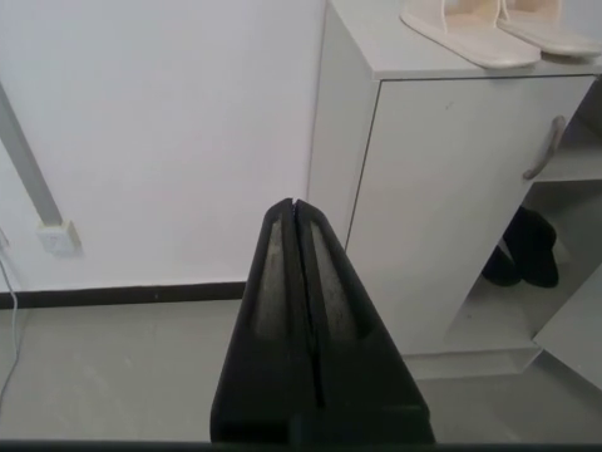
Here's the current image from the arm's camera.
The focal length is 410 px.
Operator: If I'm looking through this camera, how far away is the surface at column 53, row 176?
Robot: 67 centimetres.
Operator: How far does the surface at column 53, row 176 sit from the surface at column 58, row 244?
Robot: 15 centimetres.
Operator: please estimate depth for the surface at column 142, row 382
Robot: 80 centimetres.
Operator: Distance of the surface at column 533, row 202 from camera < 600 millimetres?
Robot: No.
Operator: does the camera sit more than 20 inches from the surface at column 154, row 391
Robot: Yes.
